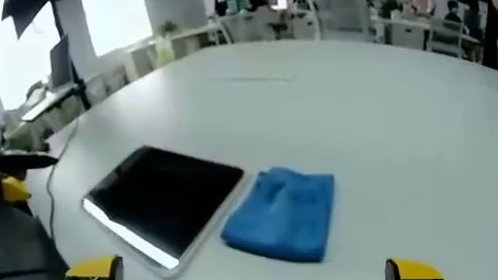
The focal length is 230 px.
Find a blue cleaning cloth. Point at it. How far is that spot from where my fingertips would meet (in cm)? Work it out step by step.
Where the fingertips would meet: pixel (262, 251), depth ≈ 12.8 cm
Blue cleaning cloth: pixel (281, 222), depth ≈ 20.8 cm
Ahead = object depth - fingertip depth = 20.8 - 12.8 = 8.0 cm
Right of the fingertips ≈ 2.4 cm
Down from the fingertips ≈ 0.5 cm
Straight-line distance = sqrt(ahead^2 + right^2 + down^2) = sqrt(8.0^2 + 2.4^2 + 0.5^2) = 8.4 cm
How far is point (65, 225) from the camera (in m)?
0.265
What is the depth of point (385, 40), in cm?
203.6
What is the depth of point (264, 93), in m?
0.501
